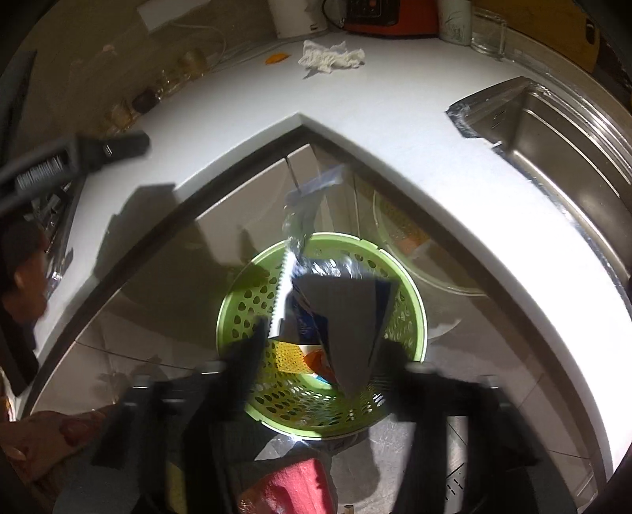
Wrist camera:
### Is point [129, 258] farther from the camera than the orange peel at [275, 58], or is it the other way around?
orange peel at [275, 58]

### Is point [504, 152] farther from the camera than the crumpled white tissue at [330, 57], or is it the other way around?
crumpled white tissue at [330, 57]

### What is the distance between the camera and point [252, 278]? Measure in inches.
13.7

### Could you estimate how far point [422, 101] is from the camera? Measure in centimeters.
20.5

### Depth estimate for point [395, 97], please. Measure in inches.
8.5

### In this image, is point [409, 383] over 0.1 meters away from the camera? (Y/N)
N

